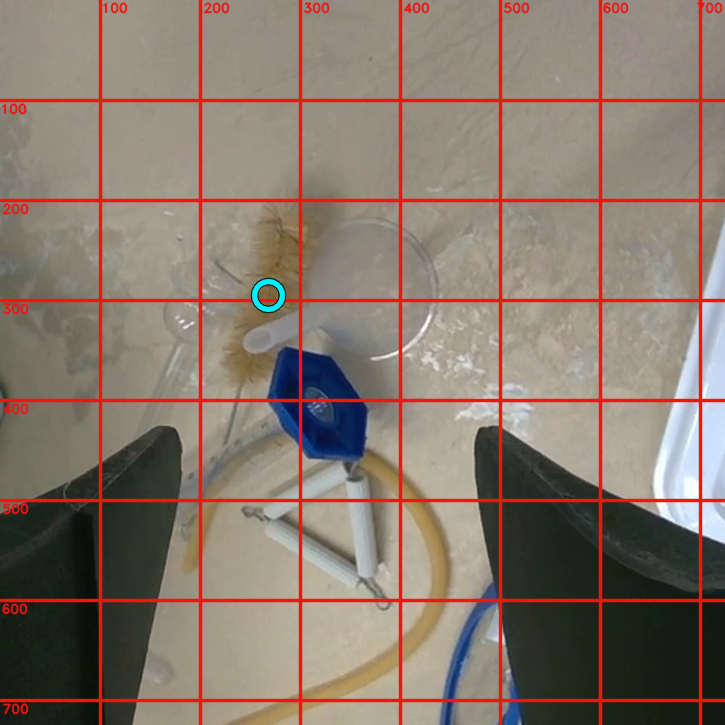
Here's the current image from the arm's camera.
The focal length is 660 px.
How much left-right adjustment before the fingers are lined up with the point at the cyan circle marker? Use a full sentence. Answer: To be in line with the point at the cyan circle marker, the fingertips should slide 0.028 metres to the left.
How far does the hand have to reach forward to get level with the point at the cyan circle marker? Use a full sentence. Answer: In the gripper's forward direction, the gap from the tips to the point at the cyan circle marker measures 0.128 metres.
